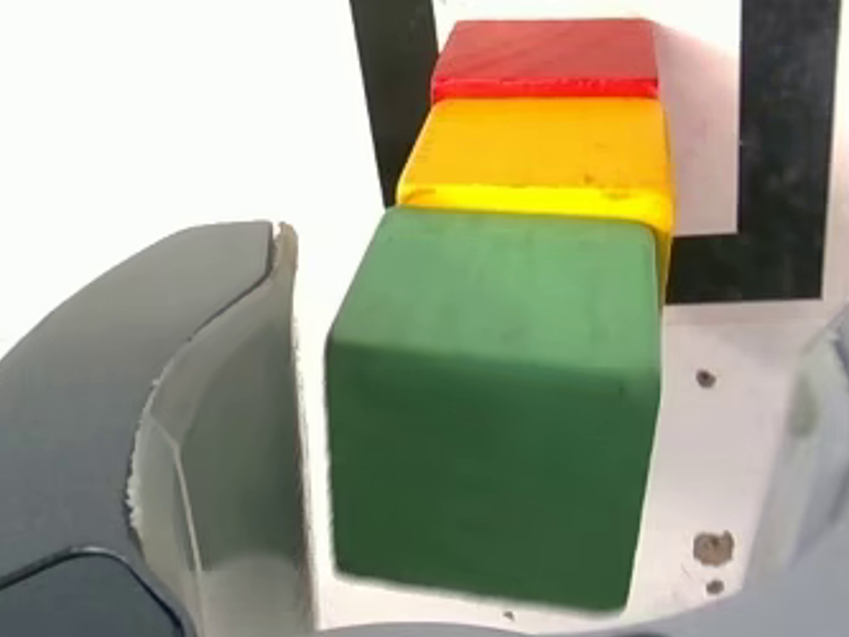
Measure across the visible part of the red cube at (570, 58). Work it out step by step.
True span: about 4.0 cm
Endpoints: (436, 62), (658, 57)
Span in pixels = sqrt((658 - 436)^2 + (62 - 57)^2) = 222 px
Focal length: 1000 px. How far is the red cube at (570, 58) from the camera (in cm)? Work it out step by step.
Depth = focal length * true span / span in pixels = 1000 * 4.0 / 222 = 18.0 cm
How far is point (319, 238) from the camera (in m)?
0.25
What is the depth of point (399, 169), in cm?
23.5
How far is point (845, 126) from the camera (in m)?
0.20
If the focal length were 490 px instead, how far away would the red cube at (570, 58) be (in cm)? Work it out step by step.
Depth = focal length * true span / span in pixels = 490 * 4.0 / 222 = 8.8 cm
